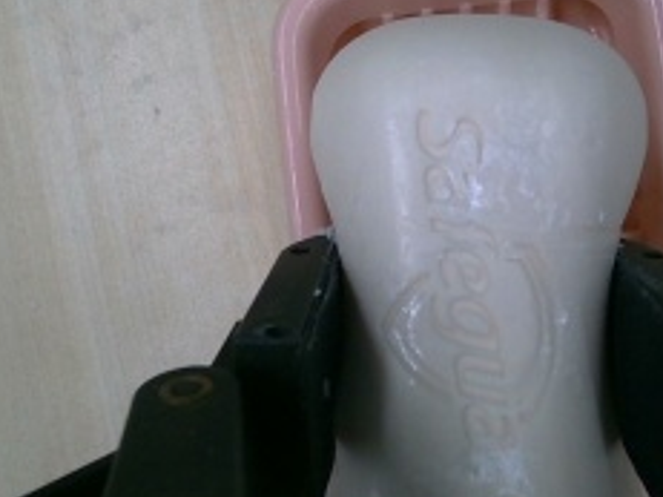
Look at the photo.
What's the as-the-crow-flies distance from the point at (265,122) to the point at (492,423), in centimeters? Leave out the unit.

11.6

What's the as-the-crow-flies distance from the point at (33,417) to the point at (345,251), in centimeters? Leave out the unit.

13.3

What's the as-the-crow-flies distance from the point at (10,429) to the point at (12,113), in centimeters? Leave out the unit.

8.3

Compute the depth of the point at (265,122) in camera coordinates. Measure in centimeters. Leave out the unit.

16.4

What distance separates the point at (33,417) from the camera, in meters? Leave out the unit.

0.175

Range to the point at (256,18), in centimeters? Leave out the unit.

16.4

